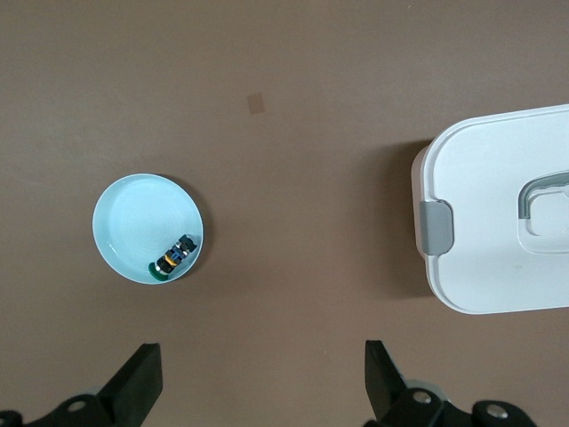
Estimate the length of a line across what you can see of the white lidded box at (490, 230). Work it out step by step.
Real size ≈ 23.2 cm
Opposite edges: (490, 116), (490, 313)
Size in pixels = 313 - 116 = 197 px
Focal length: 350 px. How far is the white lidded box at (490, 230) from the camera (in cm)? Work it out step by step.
Distance = focal length · real size / size in pixels = 350 · 23.2 / 197 = 41.2 cm
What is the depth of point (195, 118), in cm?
54.3
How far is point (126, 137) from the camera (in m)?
0.553
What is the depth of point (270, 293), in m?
0.589
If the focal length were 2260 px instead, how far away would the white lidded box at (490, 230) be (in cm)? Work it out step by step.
Distance = focal length · real size / size in pixels = 2260 · 23.2 / 197 = 266.2 cm
